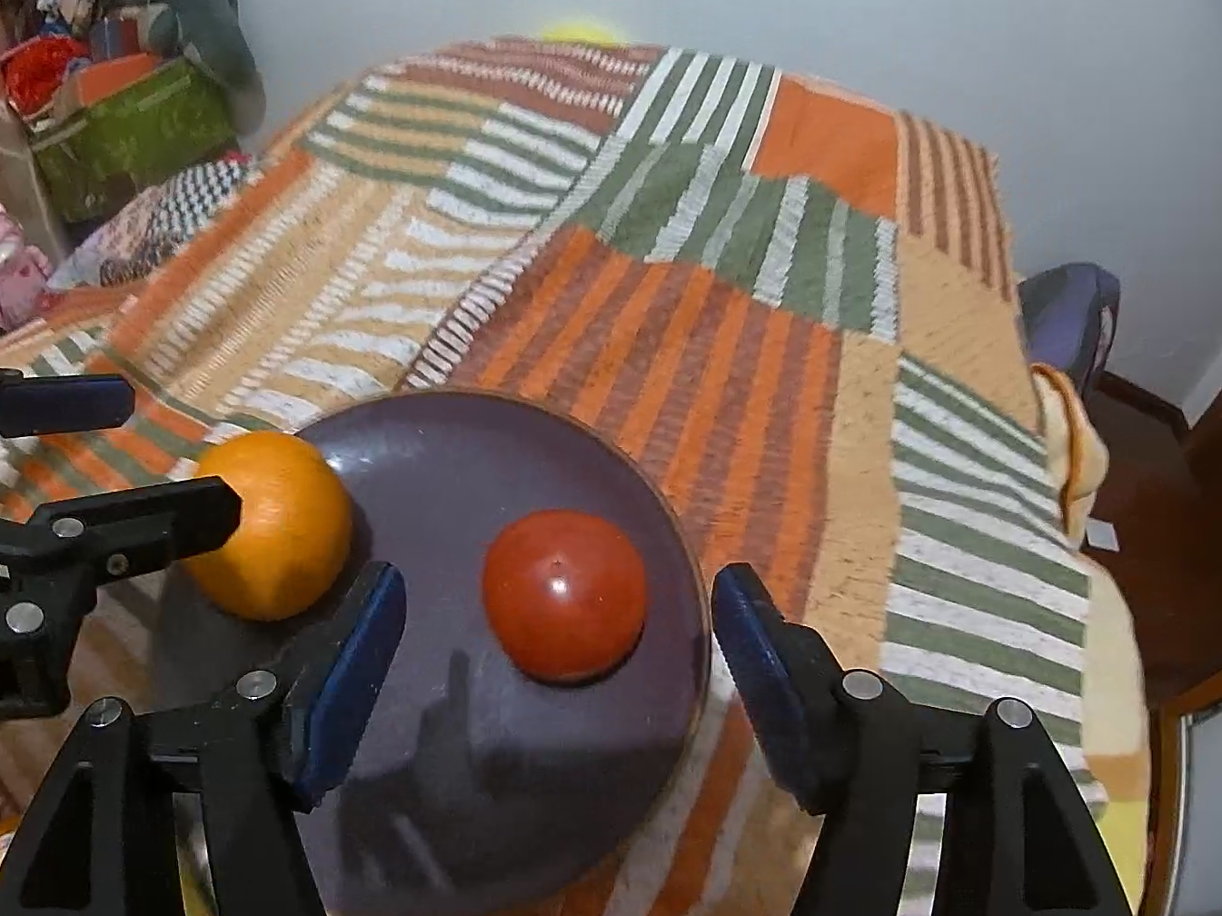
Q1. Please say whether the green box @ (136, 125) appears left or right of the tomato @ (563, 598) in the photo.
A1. left

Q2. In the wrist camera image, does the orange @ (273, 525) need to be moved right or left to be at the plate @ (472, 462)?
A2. right

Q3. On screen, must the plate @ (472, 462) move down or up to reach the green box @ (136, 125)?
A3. up

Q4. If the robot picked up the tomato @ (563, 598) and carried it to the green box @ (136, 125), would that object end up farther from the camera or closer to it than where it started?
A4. farther

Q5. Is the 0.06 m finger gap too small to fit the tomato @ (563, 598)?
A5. no

